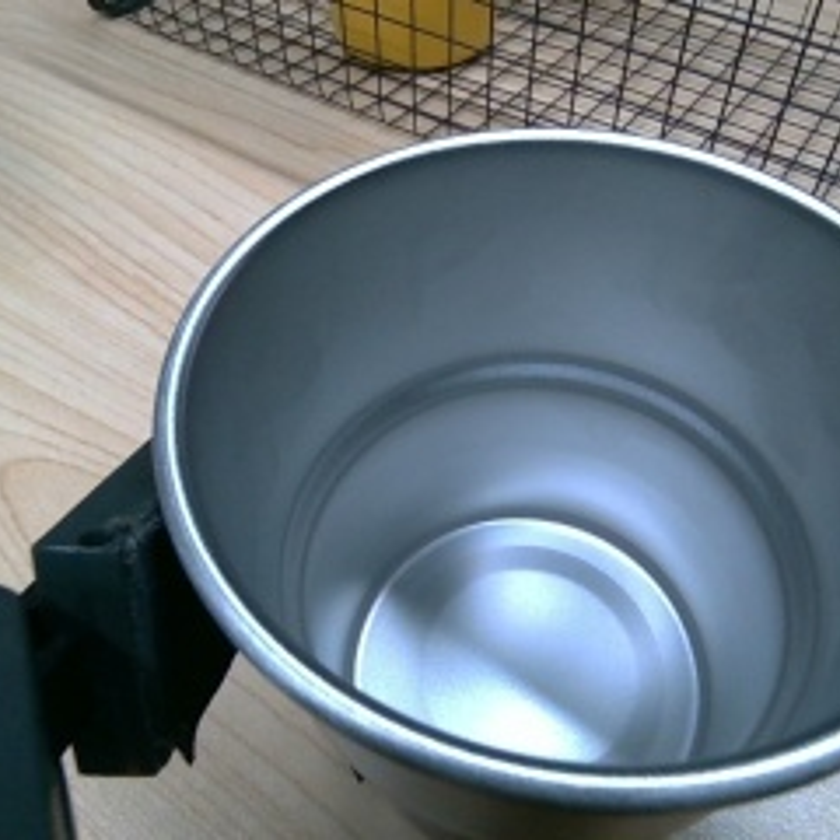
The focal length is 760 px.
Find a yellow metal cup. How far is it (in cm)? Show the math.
Location: (442, 40)
Opposite edges: (341, 35), (491, 35)
Span in the image = 491 - 341 = 150 px
Real span ≈ 5.3 cm
Depth = focal length × real span / span in the image = 760 × 5.3 / 150 = 26.9 cm
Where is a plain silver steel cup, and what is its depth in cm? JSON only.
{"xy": [593, 463], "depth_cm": 11.4}
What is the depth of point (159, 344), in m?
0.186
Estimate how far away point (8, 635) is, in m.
0.059
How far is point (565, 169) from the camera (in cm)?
8.9
